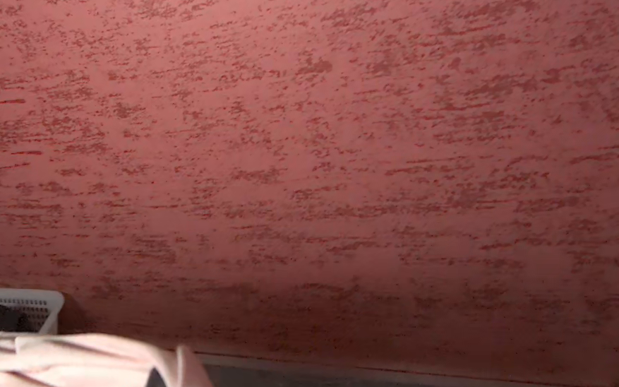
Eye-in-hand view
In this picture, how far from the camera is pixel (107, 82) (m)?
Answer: 0.634 metres.
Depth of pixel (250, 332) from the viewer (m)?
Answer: Around 0.846 metres.
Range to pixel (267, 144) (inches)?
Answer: Estimated at 26.5 inches.
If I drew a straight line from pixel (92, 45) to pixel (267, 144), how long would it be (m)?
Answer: Roughly 0.282 metres.
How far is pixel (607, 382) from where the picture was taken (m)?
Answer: I'd say 0.823 metres.
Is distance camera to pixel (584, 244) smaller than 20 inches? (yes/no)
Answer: No
